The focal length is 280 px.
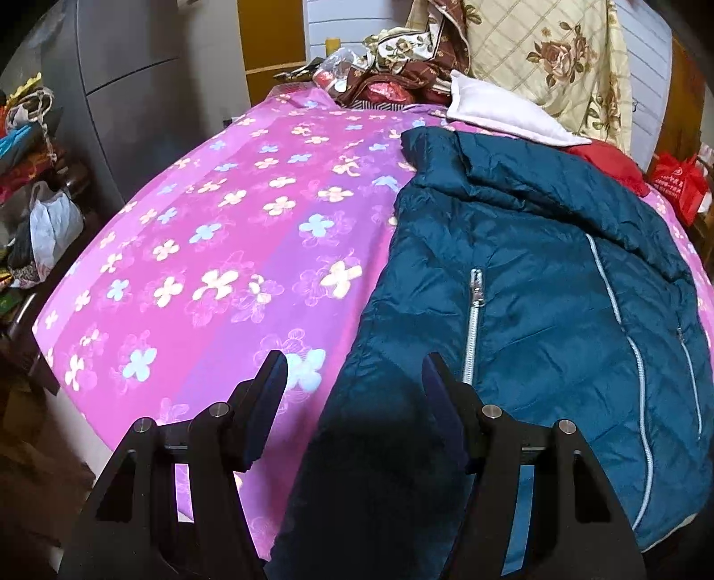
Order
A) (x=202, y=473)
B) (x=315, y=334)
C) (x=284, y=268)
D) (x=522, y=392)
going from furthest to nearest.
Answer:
1. (x=284, y=268)
2. (x=315, y=334)
3. (x=522, y=392)
4. (x=202, y=473)

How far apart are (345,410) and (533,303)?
166 millimetres

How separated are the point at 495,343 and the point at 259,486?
18.7 cm

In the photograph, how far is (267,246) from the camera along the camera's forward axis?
27.8cm

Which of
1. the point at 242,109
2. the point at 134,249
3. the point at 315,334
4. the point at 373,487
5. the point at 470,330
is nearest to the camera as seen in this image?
the point at 373,487

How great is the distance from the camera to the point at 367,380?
0.515ft

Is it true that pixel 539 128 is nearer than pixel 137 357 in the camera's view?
No

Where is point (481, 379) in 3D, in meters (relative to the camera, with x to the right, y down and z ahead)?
(0.083, 0.056, 0.158)

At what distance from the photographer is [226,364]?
0.193m

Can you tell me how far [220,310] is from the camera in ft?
0.744

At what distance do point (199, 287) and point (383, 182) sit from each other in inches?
10.33

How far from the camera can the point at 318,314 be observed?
220mm

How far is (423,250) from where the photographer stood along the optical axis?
0.221 m

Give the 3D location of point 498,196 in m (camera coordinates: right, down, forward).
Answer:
(0.169, -0.111, 0.276)

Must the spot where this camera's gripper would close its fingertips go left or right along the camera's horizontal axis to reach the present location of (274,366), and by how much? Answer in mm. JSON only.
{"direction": "left", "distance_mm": 31}

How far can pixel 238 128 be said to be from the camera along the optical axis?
0.523 metres

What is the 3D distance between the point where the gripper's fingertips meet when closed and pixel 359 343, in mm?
48

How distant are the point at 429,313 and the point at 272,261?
6.24 inches

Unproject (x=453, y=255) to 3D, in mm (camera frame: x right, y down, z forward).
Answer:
(88, -32, 230)

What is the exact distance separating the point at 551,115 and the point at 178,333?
1.279 m

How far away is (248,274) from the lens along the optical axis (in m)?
0.254

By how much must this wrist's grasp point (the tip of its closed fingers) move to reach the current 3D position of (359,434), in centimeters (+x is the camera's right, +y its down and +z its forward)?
(0.3, 4.2, 0.4)

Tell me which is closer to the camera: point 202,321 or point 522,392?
point 522,392

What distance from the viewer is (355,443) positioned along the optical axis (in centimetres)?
13.1

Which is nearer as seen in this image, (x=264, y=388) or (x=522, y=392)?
(x=264, y=388)

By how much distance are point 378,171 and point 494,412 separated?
371mm

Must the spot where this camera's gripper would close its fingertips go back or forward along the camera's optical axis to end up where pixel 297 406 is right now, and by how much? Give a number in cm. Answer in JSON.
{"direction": "forward", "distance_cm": 4.3}
